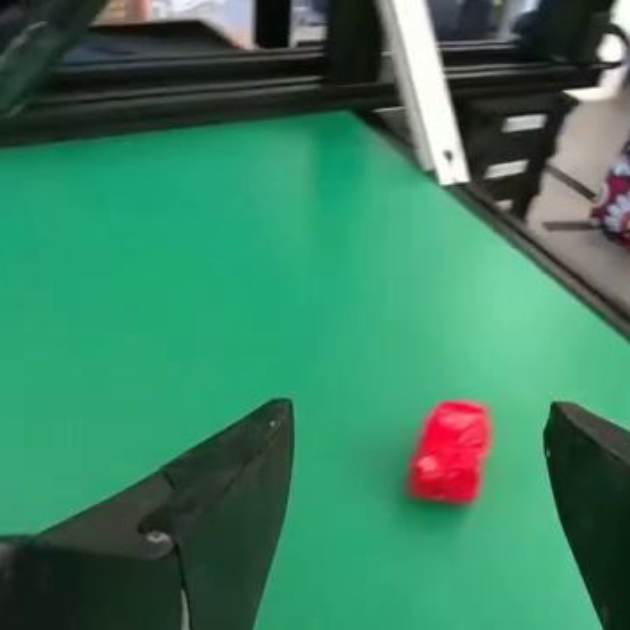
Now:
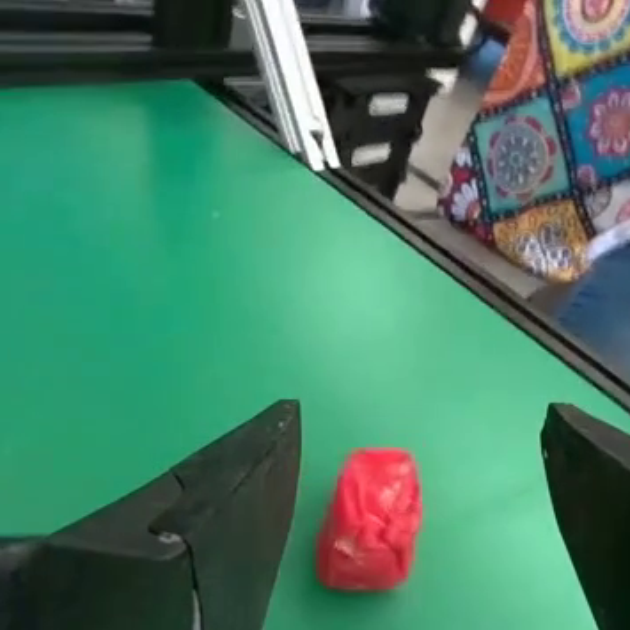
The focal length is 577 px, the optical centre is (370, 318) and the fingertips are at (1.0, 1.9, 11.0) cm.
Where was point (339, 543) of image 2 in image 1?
[422, 464]
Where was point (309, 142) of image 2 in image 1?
[441, 162]
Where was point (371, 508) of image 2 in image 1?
[448, 442]
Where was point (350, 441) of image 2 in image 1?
[440, 396]
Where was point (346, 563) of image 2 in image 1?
[427, 478]
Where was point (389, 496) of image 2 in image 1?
[464, 435]
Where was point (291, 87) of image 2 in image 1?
[427, 114]
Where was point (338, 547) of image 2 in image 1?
[421, 466]
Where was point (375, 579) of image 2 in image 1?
[449, 493]
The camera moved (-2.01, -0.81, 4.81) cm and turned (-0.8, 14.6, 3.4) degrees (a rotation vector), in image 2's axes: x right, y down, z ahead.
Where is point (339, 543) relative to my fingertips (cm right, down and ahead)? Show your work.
In image 1: (422, 464)
Lens distortion: small
With the camera's turn undone = (422, 464) rotated by (0.8, -14.6, -3.4) degrees = (283, 458)
Shift in y = 458 − 543 = -85 px
Pixels from centre = 458 − 318 = 140 px
Depth = (focal length × move down − pixels from centre × move ahead) ÷ shift = (577 × (-0.81) − 140 × 4.81) ÷ (-85) = (-467.37 − 673.4) ÷ (-85) = -1140.77 ÷ (-85) = 13.4 cm
Right of the camera = (x − centre x) × depth ÷ focal length = (339 − 370) × 13.4 ÷ 577 = -0.7 cm
Down from the camera = (y − centre y) × depth ÷ focal length = (543 − 318) × 13.4 ÷ 577 = 5.2 cm
From the fingertips = (right, down, depth) − fingertips = (-0.7, 5.2, 13.4) − (1.0, 1.9, 11.0) = (-1.7, 3.3, 2.4) cm
If I closed now, would that point be between the fingertips? no
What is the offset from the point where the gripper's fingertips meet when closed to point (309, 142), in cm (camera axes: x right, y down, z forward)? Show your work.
In image 1: (441, 162)
Lens distortion: small
With the camera's turn undone = (441, 162) rotated by (0.8, -14.6, -3.4) degrees = (283, 153)
Shift in x = 283 − 309 = -26 px
Pixels from centre = 283 − 370 = -87 px
Depth = (focal length × move right − pixels from centre × move ahead) ÷ shift = (577 × (-2.01) − (-87) × 4.81) ÷ (-26) = (-1159.77 − (-418.47)) ÷ (-26) = -741.3 ÷ (-26) = 28.5 cm
Right of the camera = (x − centre x) × depth ÷ focal length = (309 − 370) × 28.5 ÷ 577 = -3.0 cm
Down from the camera = (y − centre y) × depth ÷ focal length = (142 − 318) × 28.5 ÷ 577 = -8.7 cm
From the fingertips = (right, down, depth) − fingertips = (-3.0, -8.7, 28.5) − (1.0, 1.9, 11.0) = (-4.0, -10.6, 17.5) cm
If I closed now, would that point be between the fingertips? no
